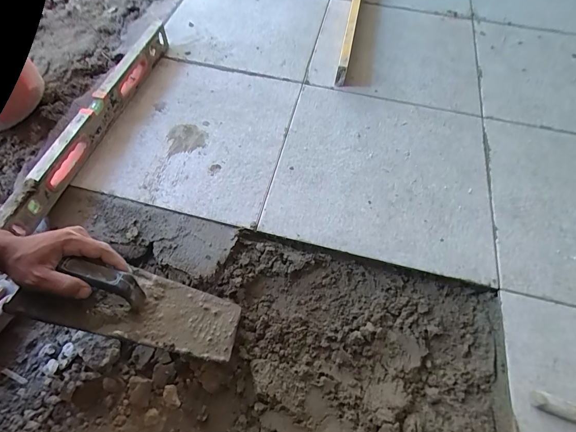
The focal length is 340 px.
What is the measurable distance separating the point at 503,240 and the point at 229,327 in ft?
1.608

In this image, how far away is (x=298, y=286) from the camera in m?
0.577

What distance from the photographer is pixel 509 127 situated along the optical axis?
2.552ft

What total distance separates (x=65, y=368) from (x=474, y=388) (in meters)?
0.609

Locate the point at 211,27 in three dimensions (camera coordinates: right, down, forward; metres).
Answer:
(-0.205, -0.503, 0.896)

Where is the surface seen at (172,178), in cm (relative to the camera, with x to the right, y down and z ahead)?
(-21.8, -7.1, 63.2)

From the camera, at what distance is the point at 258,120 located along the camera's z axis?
28.69 inches

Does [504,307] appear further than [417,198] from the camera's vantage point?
No

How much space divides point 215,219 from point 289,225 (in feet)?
0.429

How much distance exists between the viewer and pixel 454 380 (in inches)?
20.46

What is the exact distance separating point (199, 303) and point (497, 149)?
67.2 centimetres

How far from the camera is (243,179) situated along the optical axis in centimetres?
63.9

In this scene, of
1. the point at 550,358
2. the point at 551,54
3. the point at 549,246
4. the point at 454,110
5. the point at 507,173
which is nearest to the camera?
the point at 550,358

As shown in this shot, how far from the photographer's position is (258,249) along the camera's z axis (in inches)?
23.08

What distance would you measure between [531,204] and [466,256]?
190mm

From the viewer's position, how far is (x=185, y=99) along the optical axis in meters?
0.735

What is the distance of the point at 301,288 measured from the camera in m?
0.576

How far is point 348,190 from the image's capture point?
2.105ft

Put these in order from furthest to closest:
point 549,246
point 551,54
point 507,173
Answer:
point 551,54
point 507,173
point 549,246

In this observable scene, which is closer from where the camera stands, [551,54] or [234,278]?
[234,278]

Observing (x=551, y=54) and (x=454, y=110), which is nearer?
(x=454, y=110)

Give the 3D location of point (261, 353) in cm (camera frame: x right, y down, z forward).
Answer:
(-4.0, 20.6, 51.3)

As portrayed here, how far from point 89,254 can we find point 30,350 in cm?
24.0
